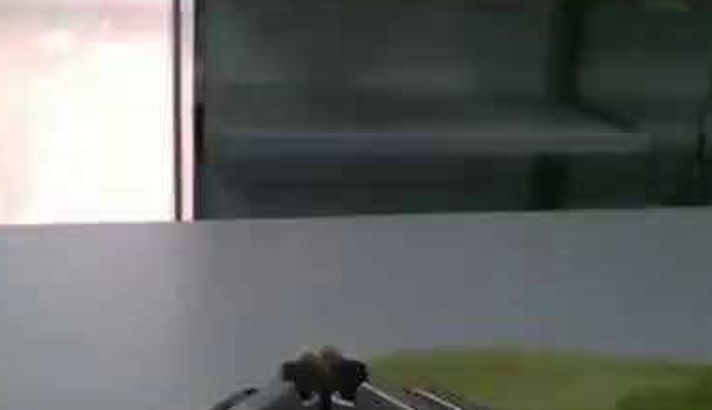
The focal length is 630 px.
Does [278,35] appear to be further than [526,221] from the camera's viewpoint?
Yes

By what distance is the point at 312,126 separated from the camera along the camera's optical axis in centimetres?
114.1

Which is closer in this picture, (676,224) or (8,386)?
(8,386)

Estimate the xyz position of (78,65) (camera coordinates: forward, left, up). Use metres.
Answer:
(1.481, 0.685, 0.345)

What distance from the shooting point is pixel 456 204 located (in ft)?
5.450

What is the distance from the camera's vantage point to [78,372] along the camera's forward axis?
320 millimetres

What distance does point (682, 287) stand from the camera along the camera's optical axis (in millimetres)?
506

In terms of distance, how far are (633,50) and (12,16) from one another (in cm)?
150.0

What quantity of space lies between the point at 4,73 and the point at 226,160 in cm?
60.1

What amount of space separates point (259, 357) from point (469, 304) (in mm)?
160

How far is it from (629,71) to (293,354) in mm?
1508

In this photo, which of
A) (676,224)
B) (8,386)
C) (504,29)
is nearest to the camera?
(8,386)

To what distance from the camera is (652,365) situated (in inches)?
14.49

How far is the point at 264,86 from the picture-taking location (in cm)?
140.7

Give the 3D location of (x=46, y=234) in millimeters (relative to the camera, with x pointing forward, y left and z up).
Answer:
(475, 248, -23)

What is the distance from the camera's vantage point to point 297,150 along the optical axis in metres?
1.089

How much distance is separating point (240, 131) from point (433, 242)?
0.616m

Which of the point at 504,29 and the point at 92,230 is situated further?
the point at 504,29

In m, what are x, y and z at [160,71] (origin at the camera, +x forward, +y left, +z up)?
(1.539, 0.495, 0.338)

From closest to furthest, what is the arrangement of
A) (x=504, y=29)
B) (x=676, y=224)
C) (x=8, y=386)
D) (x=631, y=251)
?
(x=8, y=386)
(x=631, y=251)
(x=676, y=224)
(x=504, y=29)

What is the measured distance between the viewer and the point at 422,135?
3.786 ft

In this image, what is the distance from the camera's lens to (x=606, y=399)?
0.331m

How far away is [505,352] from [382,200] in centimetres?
121.2
